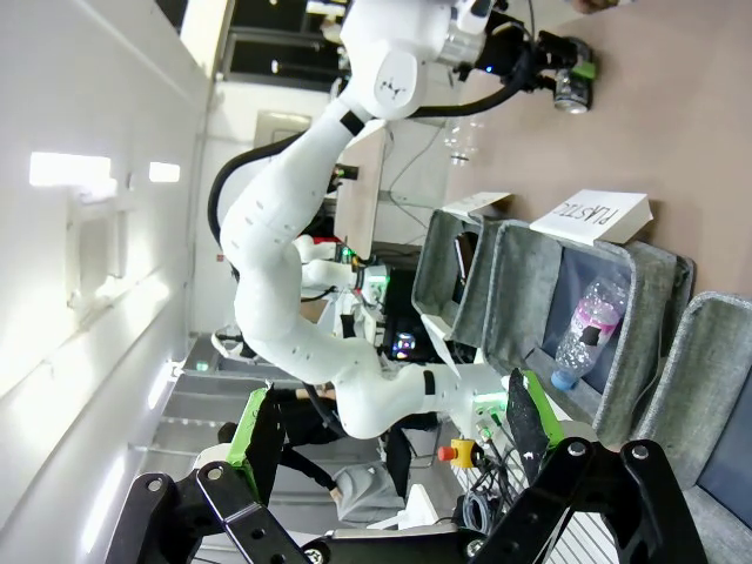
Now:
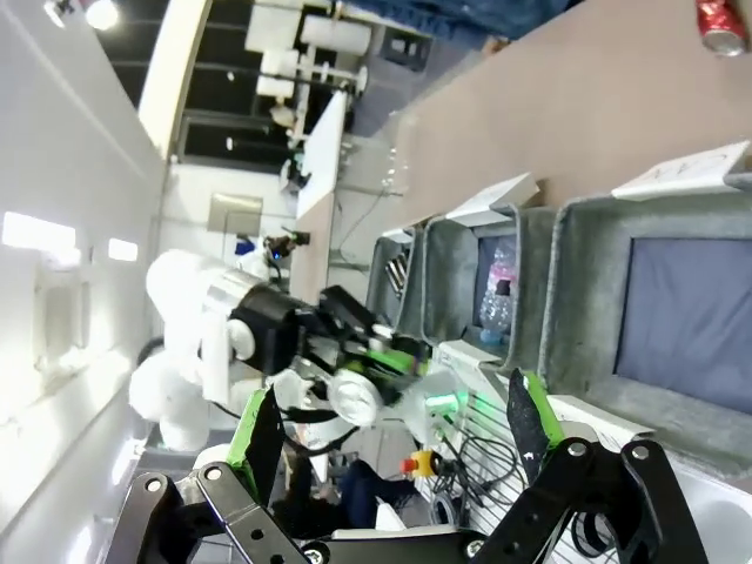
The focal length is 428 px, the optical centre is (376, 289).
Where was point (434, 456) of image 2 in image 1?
[475, 449]
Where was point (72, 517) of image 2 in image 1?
[105, 449]
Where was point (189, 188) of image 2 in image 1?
[235, 106]
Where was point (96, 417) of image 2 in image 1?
[133, 345]
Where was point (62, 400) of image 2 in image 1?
[97, 333]
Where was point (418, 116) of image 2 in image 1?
hidden
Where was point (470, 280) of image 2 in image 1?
[546, 295]
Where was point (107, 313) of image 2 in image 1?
[146, 238]
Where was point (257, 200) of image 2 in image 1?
[306, 118]
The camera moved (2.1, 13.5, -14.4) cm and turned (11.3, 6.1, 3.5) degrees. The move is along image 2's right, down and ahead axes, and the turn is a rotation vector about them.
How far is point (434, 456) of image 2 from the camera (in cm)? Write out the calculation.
Match in image 1: (475, 449)
Lens distortion: too large to triangulate
Depth ≈ 109.4 cm
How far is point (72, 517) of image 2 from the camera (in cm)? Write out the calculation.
Match in image 1: (105, 449)
Lens distortion: too large to triangulate
Depth ≈ 228.2 cm
